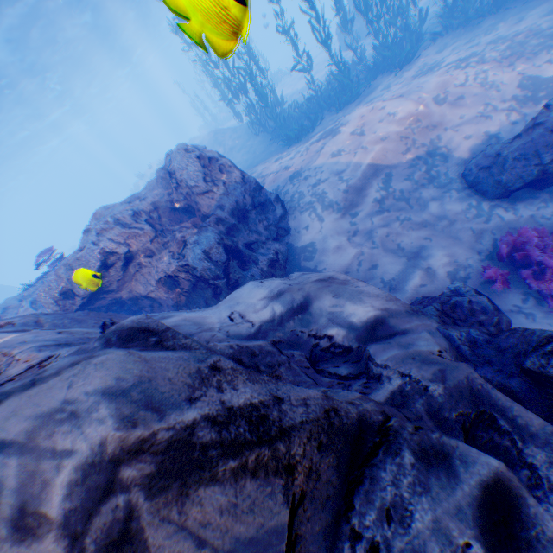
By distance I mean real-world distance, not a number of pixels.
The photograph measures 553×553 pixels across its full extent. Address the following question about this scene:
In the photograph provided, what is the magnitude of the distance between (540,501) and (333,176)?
709 centimetres

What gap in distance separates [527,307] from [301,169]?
6.50 m

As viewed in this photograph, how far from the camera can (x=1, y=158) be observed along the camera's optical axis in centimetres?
3341

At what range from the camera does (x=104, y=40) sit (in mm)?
27406

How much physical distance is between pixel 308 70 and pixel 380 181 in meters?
10.2

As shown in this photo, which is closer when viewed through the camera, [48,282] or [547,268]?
[547,268]

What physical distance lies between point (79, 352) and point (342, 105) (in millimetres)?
14621

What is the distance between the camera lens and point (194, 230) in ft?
21.5

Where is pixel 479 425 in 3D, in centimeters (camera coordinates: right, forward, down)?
(162, 221, 119)

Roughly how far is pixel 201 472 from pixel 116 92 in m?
66.2

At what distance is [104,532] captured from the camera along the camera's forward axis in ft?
3.44

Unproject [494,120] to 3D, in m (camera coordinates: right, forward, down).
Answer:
(5.49, 6.96, -3.93)

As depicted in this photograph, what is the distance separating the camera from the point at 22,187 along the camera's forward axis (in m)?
57.4

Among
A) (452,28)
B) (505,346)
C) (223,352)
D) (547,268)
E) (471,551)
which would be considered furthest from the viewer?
(452,28)

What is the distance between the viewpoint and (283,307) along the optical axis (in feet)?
12.6

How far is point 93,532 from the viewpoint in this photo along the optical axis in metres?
1.04

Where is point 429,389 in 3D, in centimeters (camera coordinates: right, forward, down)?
(128, 232, 95)

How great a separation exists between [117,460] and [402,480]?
4.55ft

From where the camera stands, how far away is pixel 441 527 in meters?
1.28

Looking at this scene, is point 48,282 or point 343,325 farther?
point 48,282

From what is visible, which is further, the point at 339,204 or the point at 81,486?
the point at 339,204

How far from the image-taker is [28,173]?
167ft

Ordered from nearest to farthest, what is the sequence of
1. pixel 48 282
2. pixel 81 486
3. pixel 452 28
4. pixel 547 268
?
pixel 81 486 < pixel 547 268 < pixel 48 282 < pixel 452 28
